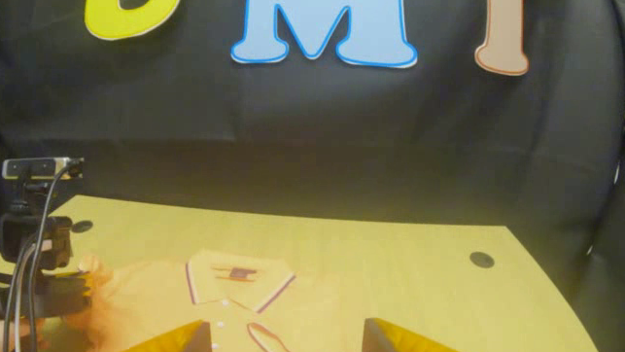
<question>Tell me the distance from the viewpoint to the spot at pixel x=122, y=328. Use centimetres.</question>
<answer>It's 31.1 centimetres away.</answer>
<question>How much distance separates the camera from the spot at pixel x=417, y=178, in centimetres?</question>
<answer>Around 62.6 centimetres.</answer>
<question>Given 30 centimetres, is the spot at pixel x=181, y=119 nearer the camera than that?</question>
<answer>No</answer>
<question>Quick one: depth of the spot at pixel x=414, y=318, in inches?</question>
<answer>Somewhere near 15.4 inches.</answer>
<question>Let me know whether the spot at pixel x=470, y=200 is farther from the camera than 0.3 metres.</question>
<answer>Yes</answer>
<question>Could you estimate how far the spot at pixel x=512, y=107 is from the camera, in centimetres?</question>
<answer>It's roughly 54.7 centimetres from the lens.</answer>
